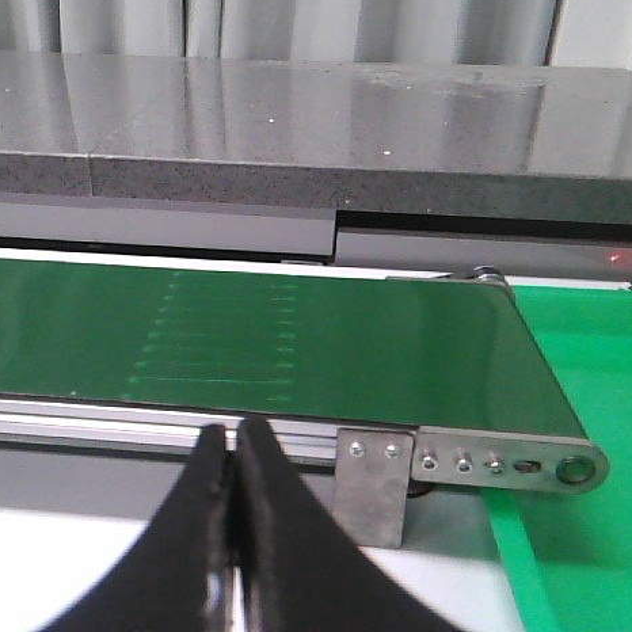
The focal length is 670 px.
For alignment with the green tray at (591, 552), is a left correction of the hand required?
nope
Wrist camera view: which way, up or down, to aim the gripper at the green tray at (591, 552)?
Needs to go down.
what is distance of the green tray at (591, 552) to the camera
The depth is 32.1 centimetres.
